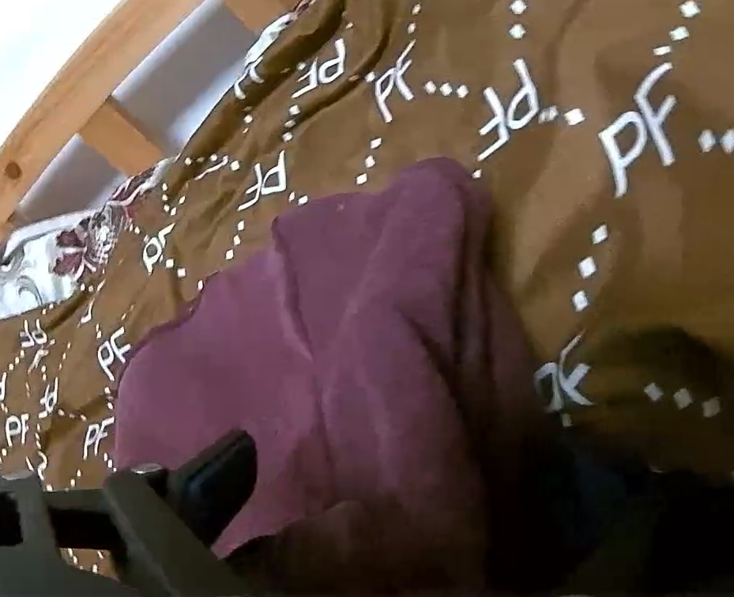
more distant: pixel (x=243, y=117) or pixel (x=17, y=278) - pixel (x=17, y=278)
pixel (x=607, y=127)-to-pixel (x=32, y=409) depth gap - 28.2 centimeters
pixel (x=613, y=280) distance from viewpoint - 13.5 centimeters
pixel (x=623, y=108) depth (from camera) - 14.8 centimeters
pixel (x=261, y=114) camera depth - 32.0 centimeters
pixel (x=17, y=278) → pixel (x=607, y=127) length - 57.8 centimeters
